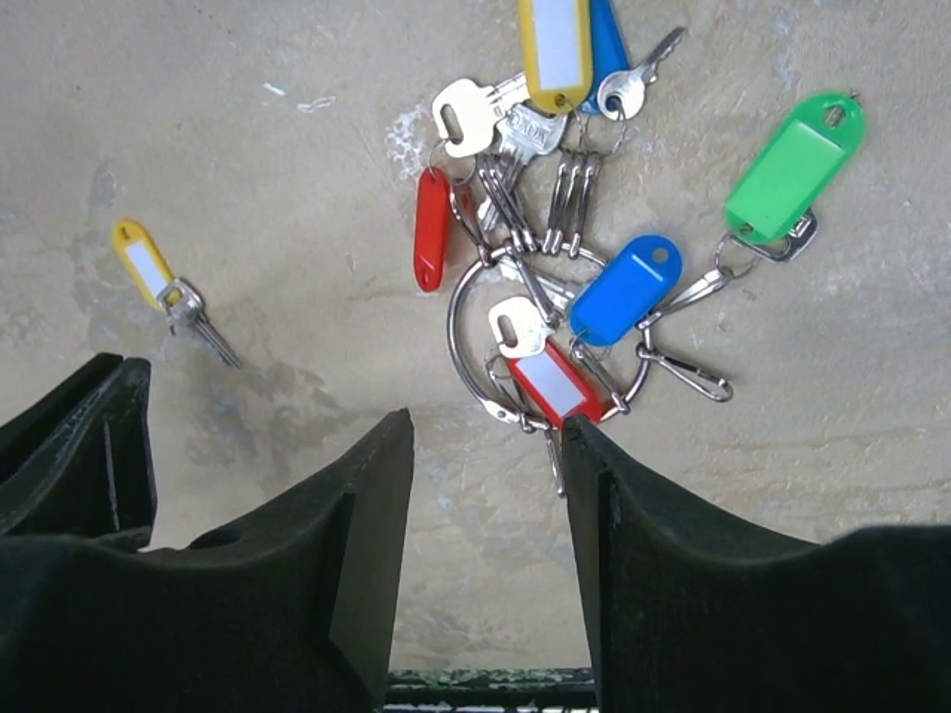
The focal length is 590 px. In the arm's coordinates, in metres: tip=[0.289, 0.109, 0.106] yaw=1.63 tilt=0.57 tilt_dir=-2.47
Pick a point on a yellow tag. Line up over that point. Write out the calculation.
Yellow tag: pixel (556, 25)
Where the gripper would land: (561, 316)
Gap right in the picture ≈ -0.005 m
Gap up in the picture ≈ 0.097 m
Picture right, in the arm's axes = (cos(yaw), sin(yaw)) = (cos(1.63), sin(1.63)) = (-0.059, 0.998)
Picture up, in the arm's axes = (-sin(yaw), cos(yaw)) = (-0.998, -0.059)
Move = gap right · picture right + gap up · picture up = -0.005 · (-0.059, 0.998) + 0.097 · (-0.998, -0.059) = (-0.097, -0.011) m
New position = tip + move = (0.289, 0.109) + (-0.097, -0.011) = (0.192, 0.098) m
Length of the move = √((-0.097)² + (-0.011)²) = 0.098 m
Lined up to begin with (within 0.02 m)? 0.098 ≥ 0.02, so no
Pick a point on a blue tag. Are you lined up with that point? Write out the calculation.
Blue tag: pixel (639, 278)
Where the gripper would land: (561, 316)
Gap right in the picture ≈ 0.027 m
Gap up in the picture ≈ 0.018 m
Picture right, in the arm's axes = (cos(yaw), sin(yaw)) = (cos(1.63), sin(1.63)) = (-0.059, 0.998)
Picture up, in the arm's axes = (-sin(yaw), cos(yaw)) = (-0.998, -0.059)
Move = gap right · picture right + gap up · picture up = 0.027 · (-0.059, 0.998) + 0.018 · (-0.998, -0.059) = (-0.020, 0.026) m
New position = tip + move = (0.289, 0.109) + (-0.020, 0.026) = (0.269, 0.135) m
Length of the move = √((-0.020)² + 0.026²) = 0.033 m
Lined up (within 0.02 m)? 0.033 ≥ 0.02, so no
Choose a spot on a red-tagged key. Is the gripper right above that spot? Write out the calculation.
Red-tagged key: pixel (434, 211)
Where the gripper would land: (561, 316)
Gap right in the picture ≈ -0.049 m
Gap up in the picture ≈ 0.037 m
Picture right, in the arm's axes = (cos(yaw), sin(yaw)) = (cos(1.63), sin(1.63)) = (-0.059, 0.998)
Picture up, in the arm's axes = (-sin(yaw), cos(yaw)) = (-0.998, -0.059)
Move = gap right · picture right + gap up · picture up = -0.049 · (-0.059, 0.998) + 0.037 · (-0.998, -0.059) = (-0.034, -0.051) m
New position = tip + move = (0.289, 0.109) + (-0.034, -0.051) = (0.255, 0.058) m
Length of the move = √((-0.034)² + (-0.051)²) = 0.061 m
Lined up (within 0.02 m)? 0.061 ≥ 0.02, so no
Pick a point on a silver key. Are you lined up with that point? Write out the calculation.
Silver key: pixel (183, 305)
Where the gripper would land: (561, 316)
Gap right in the picture ≈ -0.196 m
Gap up in the picture ≈ -0.018 m
Picture right, in the arm's axes = (cos(yaw), sin(yaw)) = (cos(1.63), sin(1.63)) = (-0.059, 0.998)
Picture up, in the arm's axes = (-sin(yaw), cos(yaw)) = (-0.998, -0.059)
Move = gap right · picture right + gap up · picture up = -0.196 · (-0.059, 0.998) + (-0.018) · (-0.998, -0.059) = (0.030, -0.195) m
New position = tip + move = (0.289, 0.109) + (0.030, -0.195) = (0.319, -0.086) m
Length of the move = √(0.030² + (-0.195)²) = 0.197 m
Lined up (within 0.02 m)? 0.197 ≥ 0.02, so no
